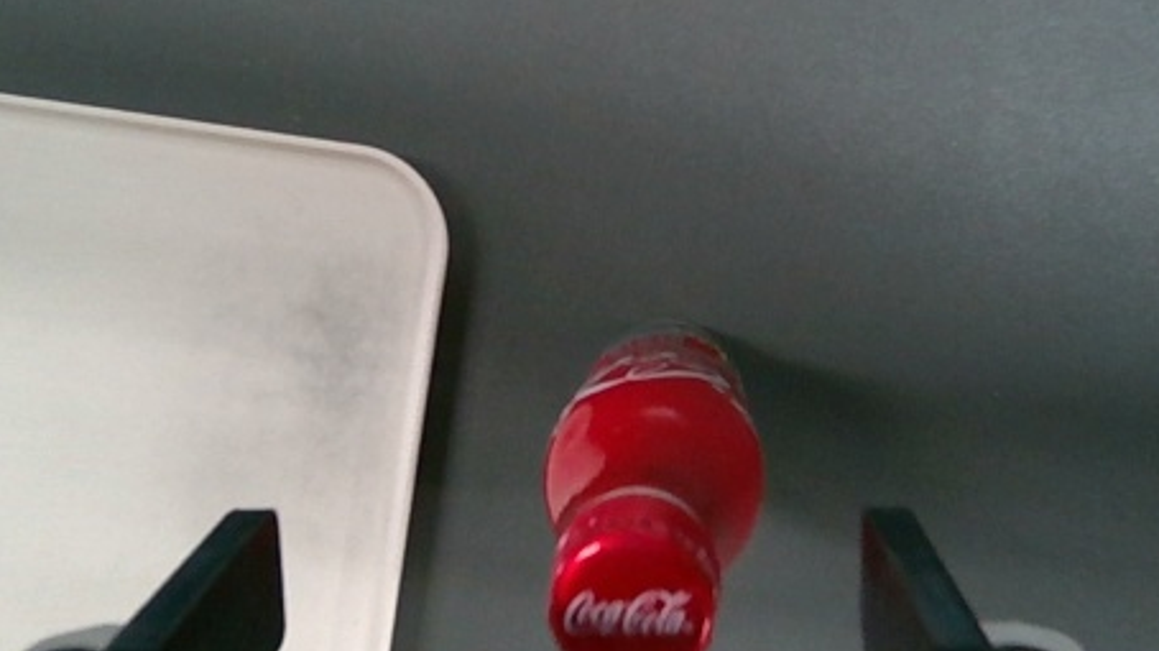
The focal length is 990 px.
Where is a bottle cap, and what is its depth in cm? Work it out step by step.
Location: (636, 565)
Opposite edges: (555, 580), (715, 599)
Size in the image = √((715 - 555)² + (599 - 580)²) = 161 px
Actual size ≈ 2.6 cm
Depth = focal length × actual size / size in the image = 990 × 2.6 / 161 = 16.0 cm
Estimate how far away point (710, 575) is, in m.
0.158
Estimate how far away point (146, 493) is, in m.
0.343
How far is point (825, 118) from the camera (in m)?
0.336
